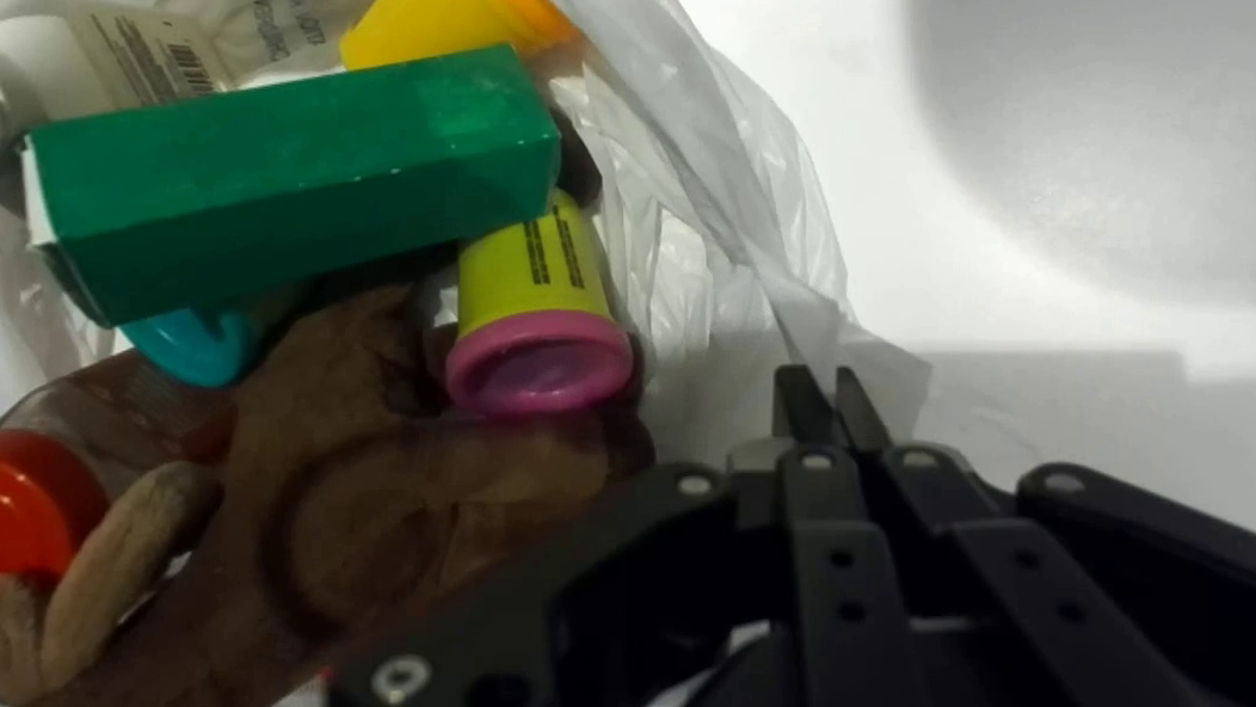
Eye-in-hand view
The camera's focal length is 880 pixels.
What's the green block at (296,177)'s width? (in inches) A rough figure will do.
About 2 in across.

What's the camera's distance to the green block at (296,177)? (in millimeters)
I'd say 194 mm.

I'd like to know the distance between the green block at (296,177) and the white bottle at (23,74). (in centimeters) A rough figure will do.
approx 6 cm

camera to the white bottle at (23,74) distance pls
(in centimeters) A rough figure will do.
Approximately 19 cm.

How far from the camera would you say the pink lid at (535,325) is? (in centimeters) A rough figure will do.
Close to 22 cm.

